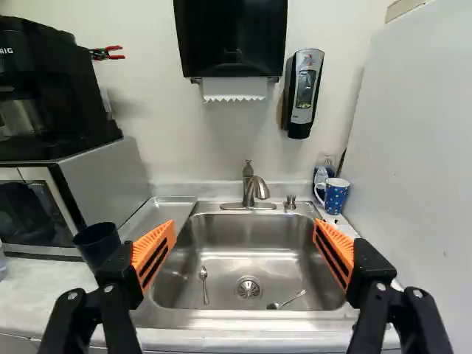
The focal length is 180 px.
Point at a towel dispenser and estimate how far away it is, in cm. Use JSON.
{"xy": [231, 38], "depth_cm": 46.5}
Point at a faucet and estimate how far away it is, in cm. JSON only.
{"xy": [254, 187], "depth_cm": 59.8}
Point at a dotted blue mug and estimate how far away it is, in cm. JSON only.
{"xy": [335, 187], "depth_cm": 70.0}
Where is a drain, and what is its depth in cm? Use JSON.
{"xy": [248, 289], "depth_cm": 69.5}
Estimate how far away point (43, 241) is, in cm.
51.4
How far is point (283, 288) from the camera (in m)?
0.690
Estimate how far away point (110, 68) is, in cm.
68.8
